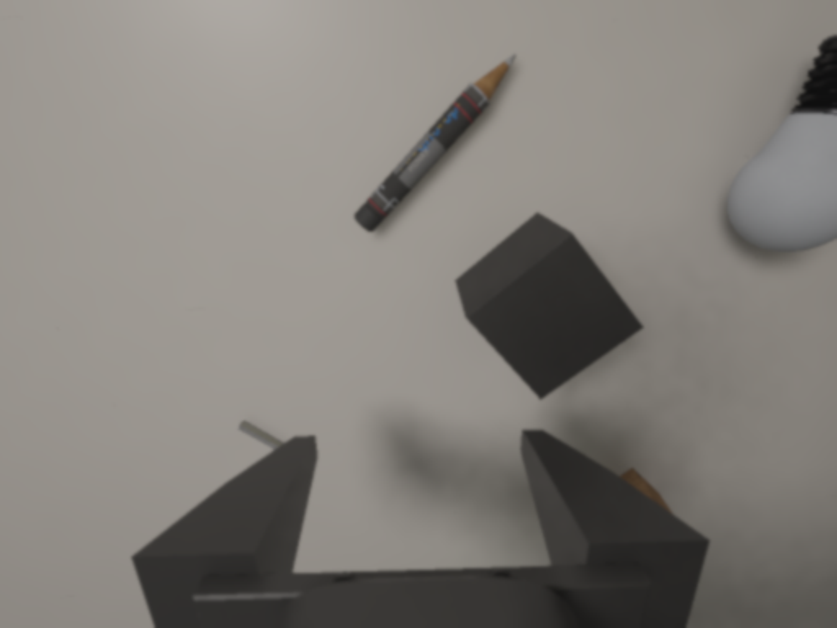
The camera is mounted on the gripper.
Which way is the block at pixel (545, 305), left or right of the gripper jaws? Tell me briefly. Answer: Right for the block at pixel (545, 305).
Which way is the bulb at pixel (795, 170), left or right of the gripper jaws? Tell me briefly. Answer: Right for the bulb at pixel (795, 170).
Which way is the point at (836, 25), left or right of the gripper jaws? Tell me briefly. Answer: Right for the point at (836, 25).
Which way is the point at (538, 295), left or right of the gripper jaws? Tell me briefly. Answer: Right for the point at (538, 295).
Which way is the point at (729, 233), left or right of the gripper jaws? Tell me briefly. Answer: Right for the point at (729, 233).
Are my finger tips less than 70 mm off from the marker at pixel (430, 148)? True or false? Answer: false
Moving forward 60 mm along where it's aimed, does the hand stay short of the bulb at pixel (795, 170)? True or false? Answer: false
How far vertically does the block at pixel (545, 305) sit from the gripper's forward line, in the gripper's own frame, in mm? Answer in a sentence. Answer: Jog 49 mm up.
